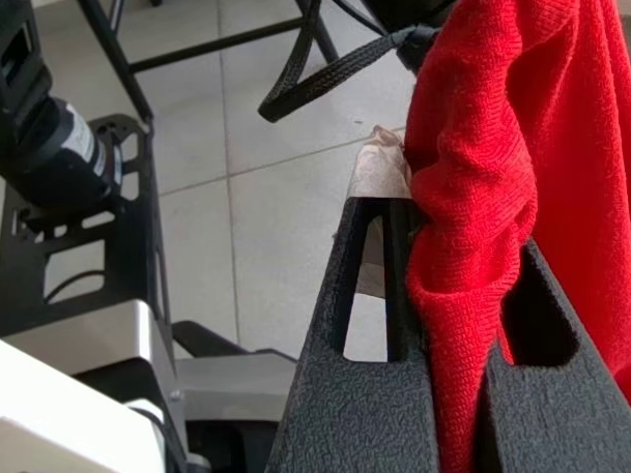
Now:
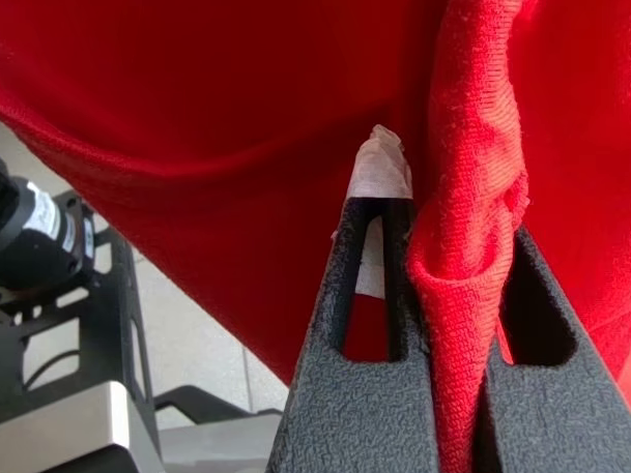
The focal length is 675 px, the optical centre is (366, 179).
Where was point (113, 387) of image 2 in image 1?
[139, 305]
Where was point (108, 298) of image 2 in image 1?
[133, 224]
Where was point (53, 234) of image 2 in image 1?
[87, 157]
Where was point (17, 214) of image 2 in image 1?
[56, 133]
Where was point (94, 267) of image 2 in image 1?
[121, 193]
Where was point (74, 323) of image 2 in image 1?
[98, 244]
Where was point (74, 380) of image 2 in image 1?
[97, 297]
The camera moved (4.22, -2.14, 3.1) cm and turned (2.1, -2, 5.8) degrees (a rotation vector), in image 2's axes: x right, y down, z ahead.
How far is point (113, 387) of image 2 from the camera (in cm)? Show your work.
Same point in image 1: (139, 305)
Lens distortion: small
Without the rotation = (139, 305) rotated by (-2.1, 2, -5.8) degrees = (178, 350)
Shift in x = 178 - 113 = 65 px
Pixels from centre = 178 - 366 = -188 px
Depth = (focal length × move right - pixels from centre × move ahead) / shift = (675 × 4.22 - (-188) × 3.1) / 65 = (2848.5 - (-582.8)) / 65 = 3431.3 / 65 = 52.8 cm
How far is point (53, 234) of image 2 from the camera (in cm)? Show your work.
Same point in image 1: (87, 157)
Lens distortion: small
Without the rotation = (87, 157) rotated by (-2.1, 2, -5.8) degrees = (115, 209)
Shift in x = 115 - 53 = 62 px
Pixels from centre = 115 - 366 = -251 px
Depth = (focal length × move right - pixels from centre × move ahead) / shift = (675 × 4.22 - (-251) × 3.1) / 62 = (2848.5 - (-778.1)) / 62 = 3626.6 / 62 = 58.5 cm
